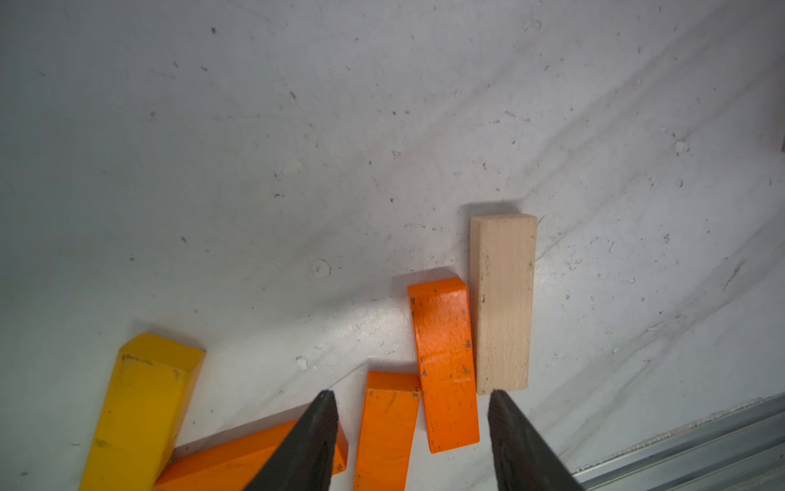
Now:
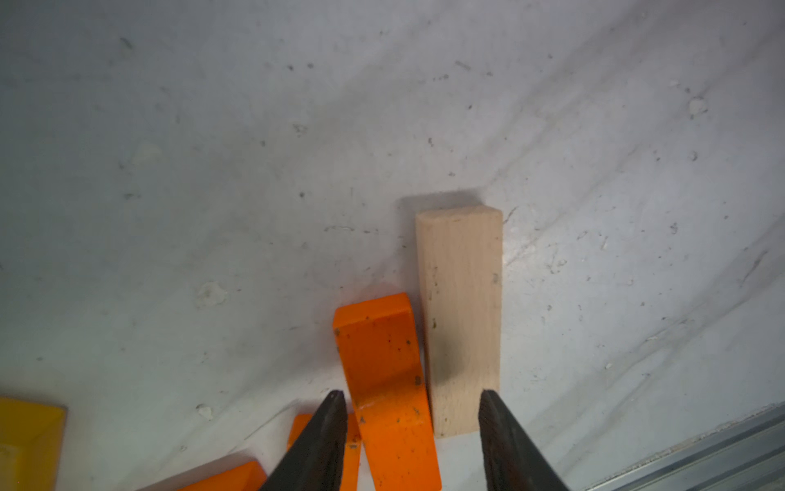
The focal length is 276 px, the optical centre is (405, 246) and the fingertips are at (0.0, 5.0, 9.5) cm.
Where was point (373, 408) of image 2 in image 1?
[433, 364]
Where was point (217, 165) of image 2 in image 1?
[337, 177]
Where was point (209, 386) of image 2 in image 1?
[308, 341]
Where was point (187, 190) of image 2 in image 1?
[315, 193]
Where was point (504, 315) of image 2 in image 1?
[534, 299]
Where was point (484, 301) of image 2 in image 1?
[521, 284]
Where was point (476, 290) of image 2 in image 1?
[515, 275]
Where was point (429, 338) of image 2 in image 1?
[479, 310]
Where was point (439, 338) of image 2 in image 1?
[486, 310]
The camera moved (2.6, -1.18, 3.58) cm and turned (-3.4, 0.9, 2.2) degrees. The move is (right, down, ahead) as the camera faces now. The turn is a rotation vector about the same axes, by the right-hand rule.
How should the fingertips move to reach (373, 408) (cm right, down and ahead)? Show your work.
In image 1: (433, 364)
Lens distortion: small
With the camera's turn undone = (433, 364) rotated by (3.4, -0.9, -2.2) degrees = (432, 344)
Parallax in y = 344 − 408 = -64 px
Pixels from centre = 344 − 246 = 98 px
Depth = (focal length × move down − pixels from centre × move ahead) ÷ parallax = (276 × (-1.18) − 98 × 3.58) ÷ (-64) = (-325.68 − 350.84) ÷ (-64) = -676.52 ÷ (-64) = 10.6 cm
Right of the camera ≈ -1.3 cm
Down from the camera ≈ 5.8 cm
Offset = (right, down, depth) − fingertips = (-1.3, 5.8, 10.6) − (0.0, 5.0, 9.5) = (-1.3, 0.8, 1.1) cm
Would closing now pinch that exact spot? maybe
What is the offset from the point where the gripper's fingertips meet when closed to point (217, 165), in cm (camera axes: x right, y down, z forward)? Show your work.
In image 1: (337, 177)
Lens distortion: small
With the camera's turn undone = (337, 177) rotated by (3.4, -0.9, -2.2) degrees = (328, 162)
Parallax in x = 328 − 217 = 111 px
Pixels from centre = 328 − 405 = -77 px
Depth = (focal length × move right − pixels from centre × move ahead) ÷ parallax = (276 × 2.6 − (-77) × 3.58) ÷ 111 = (717.6 − (-275.66)) ÷ 111 = 993.26 ÷ 111 = 8.9 cm
Right of the camera = (x − centre x) × depth ÷ focal length = (217 − 405) × 8.9 ÷ 276 = -6.1 cm
Down from the camera = (y − centre y) × depth ÷ focal length = (165 − 246) × 8.9 ÷ 276 = -2.6 cm
Offset = (right, down, depth) − fingertips = (-6.1, -2.6, 8.9) − (0.0, 5.0, 9.5) = (-6.1, -7.6, -0.6) cm
Would closing now pinch that exact spot? no
